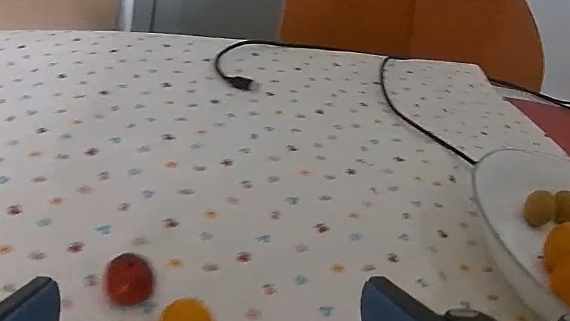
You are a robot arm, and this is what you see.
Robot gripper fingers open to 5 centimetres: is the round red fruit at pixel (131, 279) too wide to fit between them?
Nope.
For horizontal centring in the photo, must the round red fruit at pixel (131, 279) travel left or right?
right
